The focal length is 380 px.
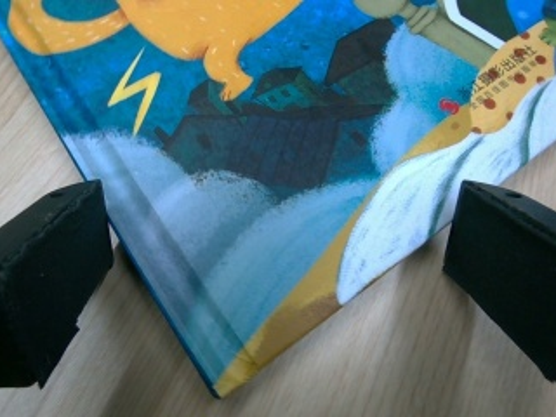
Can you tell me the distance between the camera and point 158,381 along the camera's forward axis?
0.289ft

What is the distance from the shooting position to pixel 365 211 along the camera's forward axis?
0.314 ft

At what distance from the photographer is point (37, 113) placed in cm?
10.7

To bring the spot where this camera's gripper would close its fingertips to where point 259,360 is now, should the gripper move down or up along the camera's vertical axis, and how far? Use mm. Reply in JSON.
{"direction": "down", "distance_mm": 31}

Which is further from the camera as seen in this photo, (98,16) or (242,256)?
(98,16)

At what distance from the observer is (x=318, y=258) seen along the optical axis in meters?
0.091

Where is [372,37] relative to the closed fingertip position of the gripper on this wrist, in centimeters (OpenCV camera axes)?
(2.6, -5.4, 0.4)

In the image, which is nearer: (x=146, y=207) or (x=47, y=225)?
(x=47, y=225)

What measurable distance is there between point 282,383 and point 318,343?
13 millimetres

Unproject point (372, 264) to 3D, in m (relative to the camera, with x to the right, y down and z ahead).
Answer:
(0.022, 0.013, 0.091)

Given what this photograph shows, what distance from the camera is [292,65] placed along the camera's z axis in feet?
0.357

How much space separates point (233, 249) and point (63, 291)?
0.037m

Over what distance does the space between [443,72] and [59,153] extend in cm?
11.2

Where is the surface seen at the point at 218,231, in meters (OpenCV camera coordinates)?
(-0.015, 0.006, 0.091)

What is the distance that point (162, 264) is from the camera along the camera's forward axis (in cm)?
8.7

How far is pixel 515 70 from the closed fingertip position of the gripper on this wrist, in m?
0.079

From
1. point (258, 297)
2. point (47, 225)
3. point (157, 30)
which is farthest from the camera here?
point (157, 30)

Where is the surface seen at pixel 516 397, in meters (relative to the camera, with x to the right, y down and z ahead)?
(0.058, 0.046, 0.096)

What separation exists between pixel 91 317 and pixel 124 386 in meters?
0.019

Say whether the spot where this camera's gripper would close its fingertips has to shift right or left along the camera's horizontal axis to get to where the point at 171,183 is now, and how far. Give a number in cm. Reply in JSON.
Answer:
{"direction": "left", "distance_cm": 3.0}

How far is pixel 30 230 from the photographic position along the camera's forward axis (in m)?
0.062

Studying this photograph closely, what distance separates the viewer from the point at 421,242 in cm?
9.4

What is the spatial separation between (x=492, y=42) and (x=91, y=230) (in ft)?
0.411

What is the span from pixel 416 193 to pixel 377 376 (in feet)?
0.152

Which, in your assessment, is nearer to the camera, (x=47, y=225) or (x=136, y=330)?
(x=47, y=225)

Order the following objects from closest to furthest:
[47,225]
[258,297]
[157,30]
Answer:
[47,225] < [258,297] < [157,30]

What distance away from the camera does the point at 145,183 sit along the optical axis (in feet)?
0.306
